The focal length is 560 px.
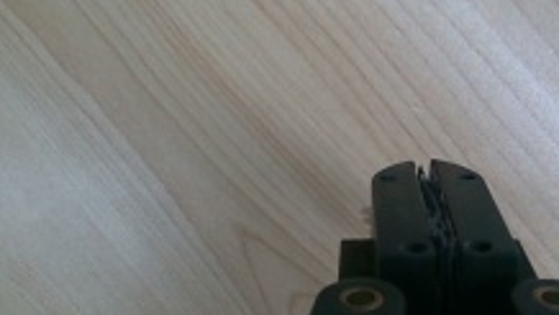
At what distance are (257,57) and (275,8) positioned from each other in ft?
0.06

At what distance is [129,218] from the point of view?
210 millimetres

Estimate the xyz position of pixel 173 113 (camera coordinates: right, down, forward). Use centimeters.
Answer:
(-3.6, -1.5, 20.6)

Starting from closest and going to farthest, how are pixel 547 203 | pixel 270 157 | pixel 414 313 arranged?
1. pixel 414 313
2. pixel 547 203
3. pixel 270 157

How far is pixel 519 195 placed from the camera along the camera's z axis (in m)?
0.18

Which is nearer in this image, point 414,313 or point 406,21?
point 414,313

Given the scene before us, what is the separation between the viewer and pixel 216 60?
20.2cm

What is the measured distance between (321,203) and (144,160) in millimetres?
65

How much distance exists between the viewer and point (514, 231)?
176 mm

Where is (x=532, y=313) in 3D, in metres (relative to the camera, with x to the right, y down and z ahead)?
(0.031, 0.019, 0.063)

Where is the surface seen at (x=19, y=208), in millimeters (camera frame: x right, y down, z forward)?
(-93, 19, 221)

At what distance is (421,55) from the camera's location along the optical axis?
184mm

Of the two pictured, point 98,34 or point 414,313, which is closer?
point 414,313

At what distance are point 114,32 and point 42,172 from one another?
2.26 inches

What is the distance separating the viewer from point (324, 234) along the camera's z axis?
0.19 m

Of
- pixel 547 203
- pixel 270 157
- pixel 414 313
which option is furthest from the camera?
pixel 270 157

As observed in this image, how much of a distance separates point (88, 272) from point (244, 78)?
91 millimetres

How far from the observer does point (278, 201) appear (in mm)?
196

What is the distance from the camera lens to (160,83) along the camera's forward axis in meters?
0.21

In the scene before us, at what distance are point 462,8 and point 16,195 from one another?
0.566ft

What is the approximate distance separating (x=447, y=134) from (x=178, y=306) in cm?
11.2

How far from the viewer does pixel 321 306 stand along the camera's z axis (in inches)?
2.75
